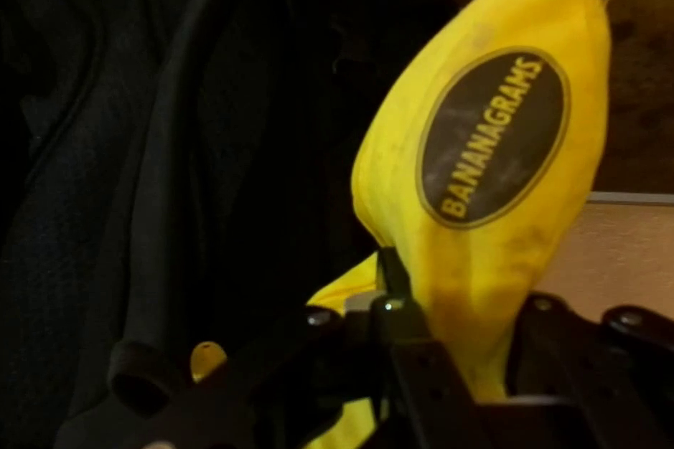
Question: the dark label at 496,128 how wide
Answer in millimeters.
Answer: roughly 28 millimeters

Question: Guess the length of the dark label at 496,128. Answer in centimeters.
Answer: It's 4.3 centimeters long.

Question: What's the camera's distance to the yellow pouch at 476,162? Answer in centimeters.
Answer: About 11.9 centimeters.

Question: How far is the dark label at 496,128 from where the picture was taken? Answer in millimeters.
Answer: It's about 117 millimeters away.

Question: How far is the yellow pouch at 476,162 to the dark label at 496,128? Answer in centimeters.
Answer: That's roughly 0.9 centimeters.

